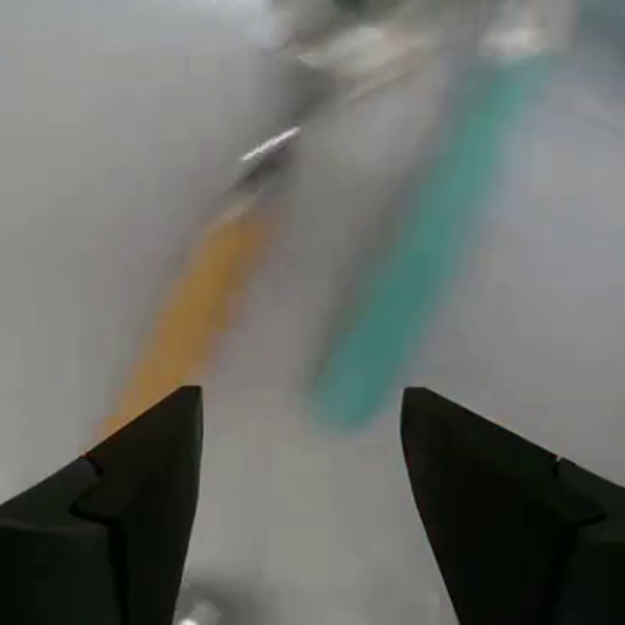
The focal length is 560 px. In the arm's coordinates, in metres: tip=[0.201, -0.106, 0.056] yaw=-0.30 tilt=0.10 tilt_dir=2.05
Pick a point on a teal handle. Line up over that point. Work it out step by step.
Teal handle: at (427, 226)
Spot straight below the gripper: (301, 321)
Error right in the picture ≈ 0.034 m
Error up in the picture ≈ 0.028 m
Picture right, in the arm's axes = (cos(yaw), sin(yaw)) = (cos(-0.30), sin(-0.30)) = (0.955, -0.296)
Picture up, in the arm's axes = (-sin(yaw), cos(yaw)) = (0.296, 0.955)
Move = error right · picture right + error up · picture up = 0.034 · (0.955, -0.296) + 0.028 · (0.296, 0.955) = (0.041, 0.017) m
New position = tip + move = (0.201, -0.106) + (0.041, 0.017) = (0.242, -0.089) m
Distance to move = √(0.041² + 0.017²) = 0.044 m
Lined up already (within 0.02 m)? 0.044 ≥ 0.02, so no
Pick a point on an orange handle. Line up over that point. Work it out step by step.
Orange handle: at (190, 313)
Spot straight below the gripper: (301, 321)
Error right in the picture ≈ -0.032 m
Error up in the picture ≈ 0.003 m
Picture right, in the arm's axes = (cos(yaw), sin(yaw)) = (cos(-0.30), sin(-0.30)) = (0.955, -0.296)
Picture up, in the arm's axes = (-sin(yaw), cos(yaw)) = (0.296, 0.955)
Move = error right · picture right + error up · picture up = -0.032 · (0.955, -0.296) + 0.003 · (0.296, 0.955) = (-0.030, 0.012) m
New position = tip + move = (0.201, -0.106) + (-0.030, 0.012) = (0.171, -0.094) m
Distance to move = √((-0.030)² + 0.012²) = 0.032 m
Lined up already (within 0.02 m)? 0.032 ≥ 0.02, so no
